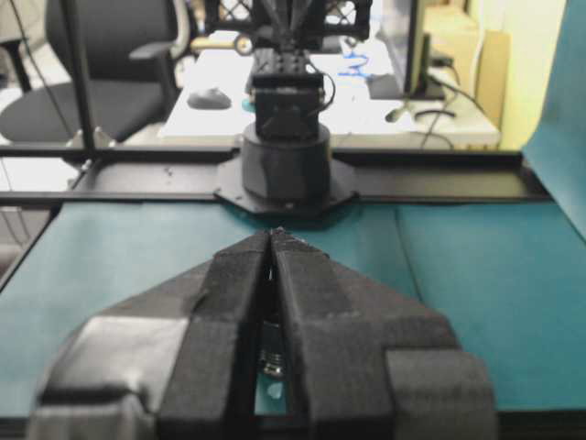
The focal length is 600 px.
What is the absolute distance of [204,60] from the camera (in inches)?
58.85

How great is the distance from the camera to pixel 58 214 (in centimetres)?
78.9

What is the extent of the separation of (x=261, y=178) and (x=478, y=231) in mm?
283

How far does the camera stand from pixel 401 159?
3.020ft

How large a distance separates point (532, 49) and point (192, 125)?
3.850ft

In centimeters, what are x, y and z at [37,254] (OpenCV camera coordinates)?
(-29.4, 3.0, 69.4)

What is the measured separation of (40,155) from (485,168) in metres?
0.675

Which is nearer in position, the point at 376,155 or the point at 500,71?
the point at 376,155

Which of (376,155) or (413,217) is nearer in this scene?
(413,217)

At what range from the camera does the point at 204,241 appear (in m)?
0.724

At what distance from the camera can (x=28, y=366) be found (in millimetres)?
534

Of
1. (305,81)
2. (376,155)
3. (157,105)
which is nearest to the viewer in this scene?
(305,81)

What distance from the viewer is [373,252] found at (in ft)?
2.316

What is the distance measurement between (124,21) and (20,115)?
0.443 m

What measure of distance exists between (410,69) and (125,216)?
0.542 meters

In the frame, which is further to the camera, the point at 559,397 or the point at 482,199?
the point at 482,199

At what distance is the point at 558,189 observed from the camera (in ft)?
2.661

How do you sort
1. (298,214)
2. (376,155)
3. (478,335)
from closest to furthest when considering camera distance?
(478,335) < (298,214) < (376,155)

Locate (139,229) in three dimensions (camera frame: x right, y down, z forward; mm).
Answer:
(-187, 1, 746)

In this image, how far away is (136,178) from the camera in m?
0.865

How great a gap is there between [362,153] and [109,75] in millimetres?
1371

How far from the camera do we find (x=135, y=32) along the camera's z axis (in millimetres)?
1922

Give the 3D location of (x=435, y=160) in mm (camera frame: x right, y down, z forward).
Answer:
(226, -105, 921)
